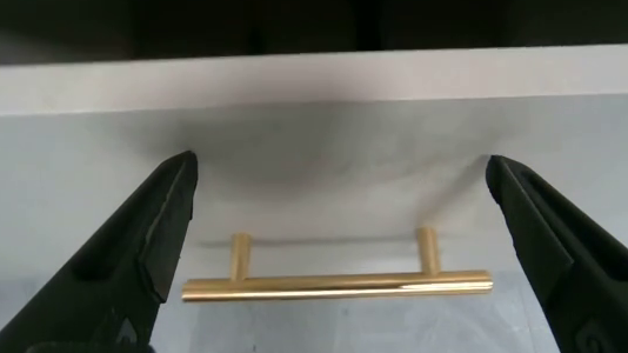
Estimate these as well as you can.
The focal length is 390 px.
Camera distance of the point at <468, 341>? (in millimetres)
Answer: 601 millimetres from the camera.
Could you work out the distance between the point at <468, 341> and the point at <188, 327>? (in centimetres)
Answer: 45.8 centimetres or so.
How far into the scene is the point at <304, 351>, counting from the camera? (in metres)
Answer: Estimated at 0.614 metres.
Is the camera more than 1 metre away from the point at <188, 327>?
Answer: Nope
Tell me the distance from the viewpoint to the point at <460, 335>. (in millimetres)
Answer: I'd say 603 millimetres.
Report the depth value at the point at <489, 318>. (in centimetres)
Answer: 59.3 centimetres, roughly.
